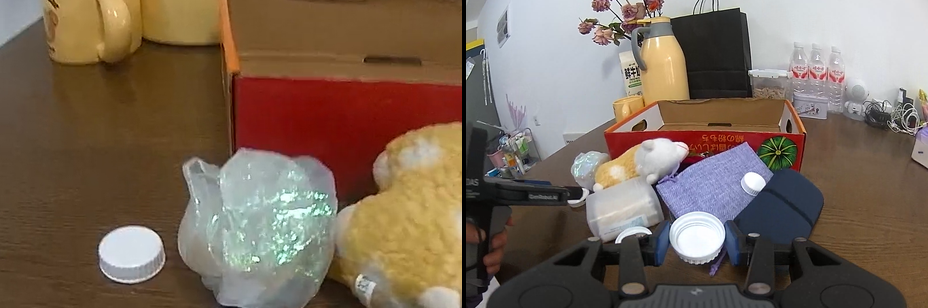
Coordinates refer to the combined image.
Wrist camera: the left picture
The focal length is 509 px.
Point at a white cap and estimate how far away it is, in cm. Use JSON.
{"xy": [133, 254], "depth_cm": 22.1}
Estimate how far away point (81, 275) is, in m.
0.224
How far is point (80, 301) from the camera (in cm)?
21.1
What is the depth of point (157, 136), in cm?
33.1
